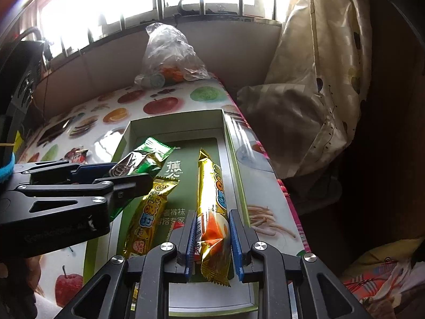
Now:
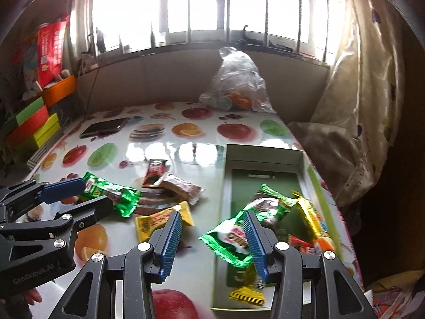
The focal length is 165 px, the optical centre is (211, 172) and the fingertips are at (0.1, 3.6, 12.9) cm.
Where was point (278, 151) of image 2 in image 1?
[190, 115]
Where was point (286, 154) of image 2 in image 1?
[202, 116]
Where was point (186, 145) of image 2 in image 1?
[110, 131]
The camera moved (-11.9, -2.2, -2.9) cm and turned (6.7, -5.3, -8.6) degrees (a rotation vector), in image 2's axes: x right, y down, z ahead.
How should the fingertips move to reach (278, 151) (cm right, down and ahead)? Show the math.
In image 1: (190, 115)
Lens distortion: too large to triangulate
Estimated depth ~ 27.7 cm
Right of the camera ~ 12.0 cm
Down from the camera ~ -3.8 cm
Offset = (right, down, depth) - fingertips = (12.0, -3.8, 27.7) - (0.1, 3.6, 12.9) = (11.9, -7.4, 14.8) cm
Between the fingers? no
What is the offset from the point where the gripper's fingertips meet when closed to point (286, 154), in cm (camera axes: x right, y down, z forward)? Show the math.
In image 1: (202, 116)
Lens distortion: too large to triangulate
Estimated depth ~ 27.8 cm
Right of the camera ~ 13.8 cm
Down from the camera ~ -3.3 cm
Offset = (right, down, depth) - fingertips = (13.8, -3.3, 27.8) - (0.1, 3.6, 12.9) = (13.7, -6.9, 14.9) cm
Between the fingers? no
